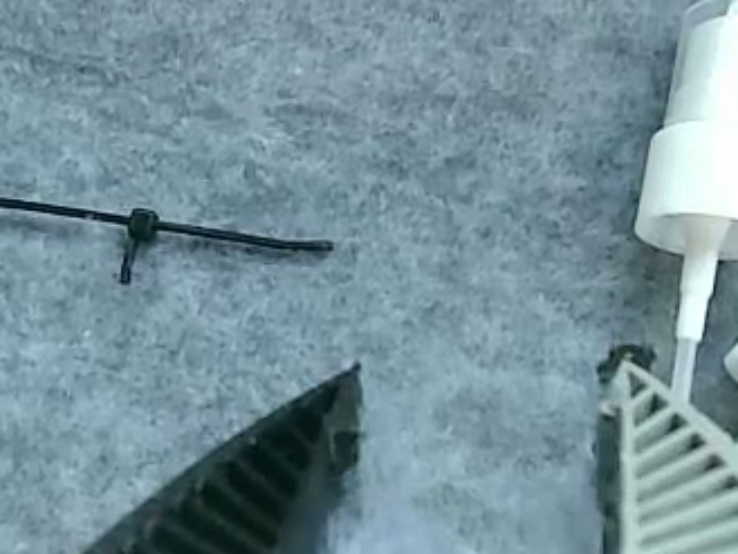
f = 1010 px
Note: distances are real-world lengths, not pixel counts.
| Distance (point (552, 144), point (252, 398)) | 7 centimetres |
| camera-to-spray tops at pixel (712, 135) distance | 16 centimetres |
| point (534, 263) depth estimate | 18 centimetres |
| which nearer point (725, 250) or point (286, 37) | point (725, 250) |
